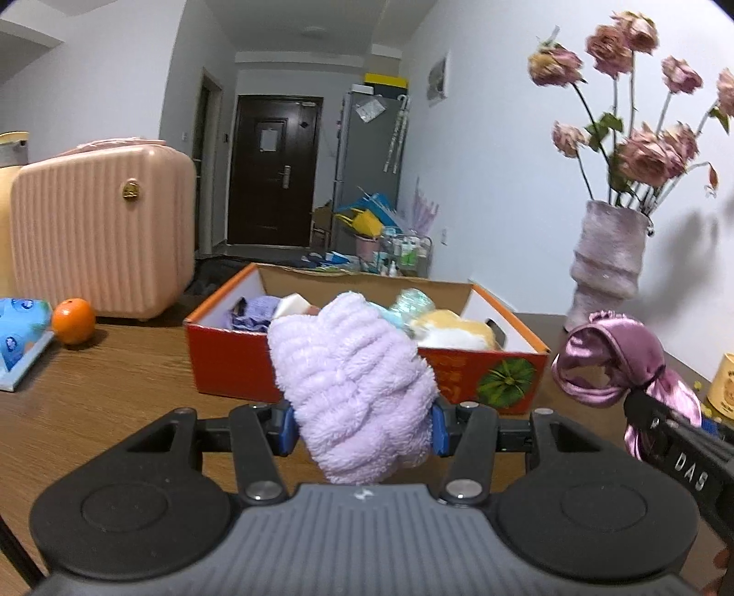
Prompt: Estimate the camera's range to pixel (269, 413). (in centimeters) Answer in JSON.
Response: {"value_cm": 10.9}

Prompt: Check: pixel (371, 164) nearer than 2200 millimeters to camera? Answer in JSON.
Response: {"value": false}

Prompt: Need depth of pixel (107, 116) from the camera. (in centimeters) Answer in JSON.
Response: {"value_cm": 182.5}

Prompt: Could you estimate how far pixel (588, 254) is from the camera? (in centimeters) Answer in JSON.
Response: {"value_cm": 48.6}

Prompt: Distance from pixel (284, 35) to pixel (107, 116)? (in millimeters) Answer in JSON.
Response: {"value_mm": 2300}

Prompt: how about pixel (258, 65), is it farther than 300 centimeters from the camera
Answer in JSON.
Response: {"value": true}

